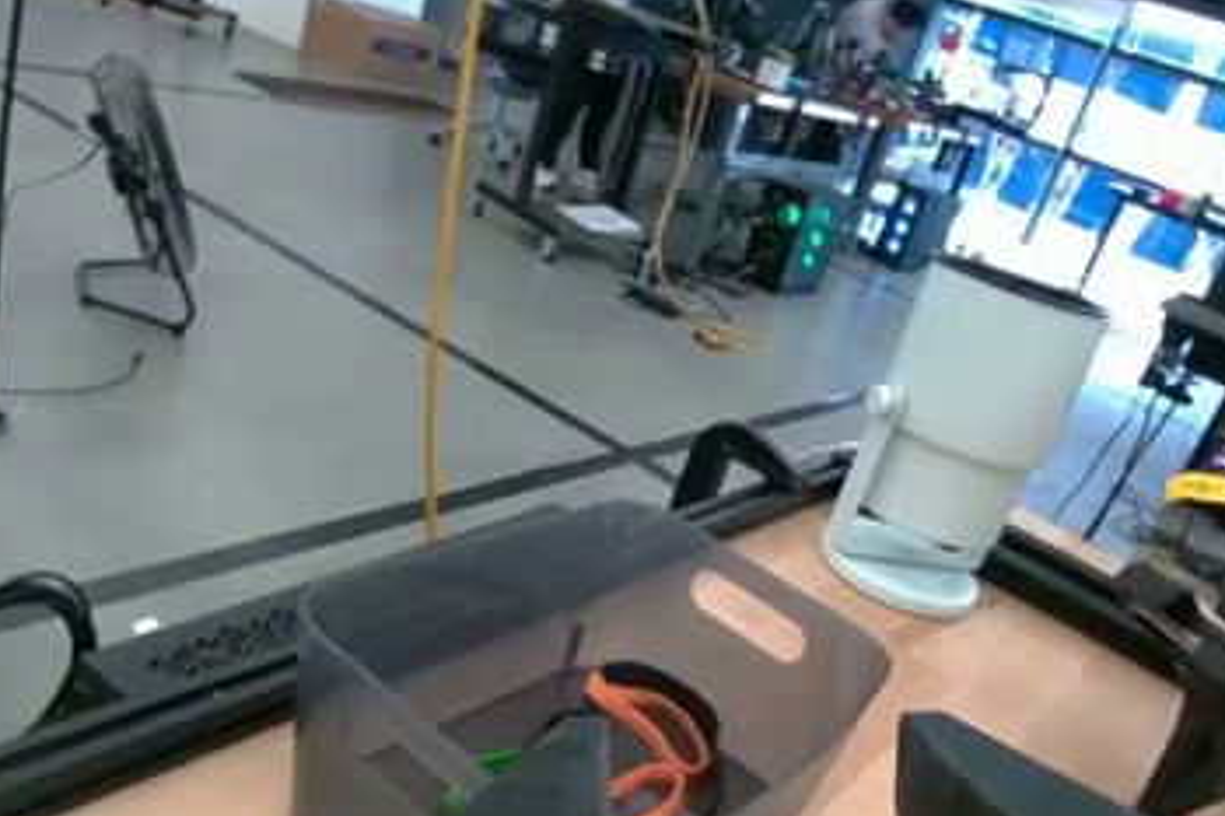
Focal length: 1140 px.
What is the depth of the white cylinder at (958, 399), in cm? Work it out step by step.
True size ≈ 9.3 cm
Endpoints: (895, 373), (1050, 437)
Apparent size = sqrt((1050 - 895)^2 + (437 - 373)^2) = 168 px
Depth = focal length * true size / apparent size = 1140 * 9.3 / 168 = 63.1 cm
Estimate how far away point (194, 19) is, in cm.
637.3
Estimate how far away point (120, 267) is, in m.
3.034
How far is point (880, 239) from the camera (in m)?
5.548
